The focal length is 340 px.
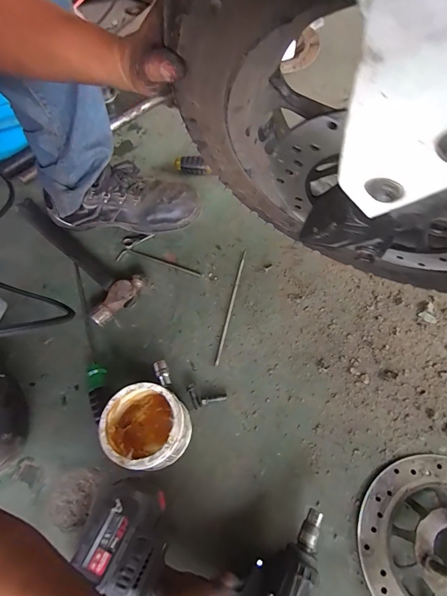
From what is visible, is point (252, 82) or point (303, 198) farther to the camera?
point (303, 198)

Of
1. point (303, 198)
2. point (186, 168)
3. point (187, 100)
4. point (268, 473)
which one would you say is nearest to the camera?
point (187, 100)

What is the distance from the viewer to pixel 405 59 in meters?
0.117

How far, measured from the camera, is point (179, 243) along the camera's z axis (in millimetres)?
660

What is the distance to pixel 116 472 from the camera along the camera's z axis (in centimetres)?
47.4

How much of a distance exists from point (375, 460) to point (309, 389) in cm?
12.5

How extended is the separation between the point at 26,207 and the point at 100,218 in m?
0.183

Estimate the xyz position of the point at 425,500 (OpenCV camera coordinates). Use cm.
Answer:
(25.9, 26.0, 42.3)

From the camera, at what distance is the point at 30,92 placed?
0.470 meters

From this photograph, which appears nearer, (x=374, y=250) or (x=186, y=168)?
(x=374, y=250)

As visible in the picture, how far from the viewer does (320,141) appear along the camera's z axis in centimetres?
25.1

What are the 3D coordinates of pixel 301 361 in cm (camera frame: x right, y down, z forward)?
(12.2, 10.0, 52.6)

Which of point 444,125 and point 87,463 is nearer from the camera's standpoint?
point 444,125

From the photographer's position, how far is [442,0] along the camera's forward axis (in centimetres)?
9.9

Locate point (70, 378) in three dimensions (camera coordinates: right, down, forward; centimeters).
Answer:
(-24.3, 12.7, 54.1)

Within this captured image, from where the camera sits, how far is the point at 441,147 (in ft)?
0.439

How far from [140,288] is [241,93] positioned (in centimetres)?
38.3

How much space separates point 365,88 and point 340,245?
0.529 ft

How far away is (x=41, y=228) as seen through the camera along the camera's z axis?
2.198 ft

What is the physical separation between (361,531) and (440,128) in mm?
470

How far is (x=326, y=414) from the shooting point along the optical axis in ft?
1.595

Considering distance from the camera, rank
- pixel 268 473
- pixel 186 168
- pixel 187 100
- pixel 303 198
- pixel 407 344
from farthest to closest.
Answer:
pixel 186 168
pixel 407 344
pixel 268 473
pixel 303 198
pixel 187 100

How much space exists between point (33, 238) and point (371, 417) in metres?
0.694
